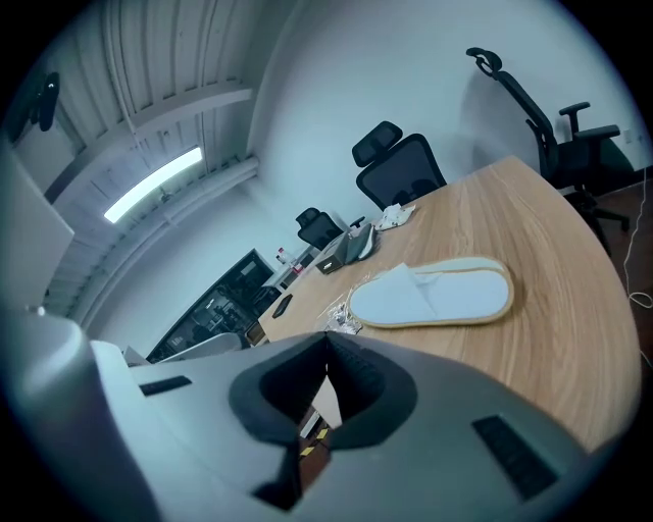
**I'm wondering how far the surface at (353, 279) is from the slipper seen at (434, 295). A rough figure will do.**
They're about 30 centimeters apart.

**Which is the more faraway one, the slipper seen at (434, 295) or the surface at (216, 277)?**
The surface at (216, 277), by depth.

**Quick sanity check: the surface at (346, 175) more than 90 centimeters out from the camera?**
Yes.

